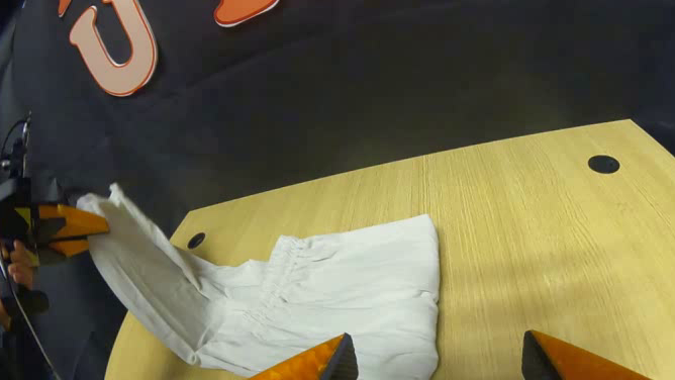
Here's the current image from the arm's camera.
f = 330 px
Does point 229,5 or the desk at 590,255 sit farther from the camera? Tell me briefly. point 229,5
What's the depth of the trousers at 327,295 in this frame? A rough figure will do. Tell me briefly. Looks like 15 inches.
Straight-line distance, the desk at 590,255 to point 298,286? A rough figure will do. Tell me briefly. 15 inches
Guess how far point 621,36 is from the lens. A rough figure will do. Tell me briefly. Roughly 12 inches.
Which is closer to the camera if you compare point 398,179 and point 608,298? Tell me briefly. Point 608,298 is in front.
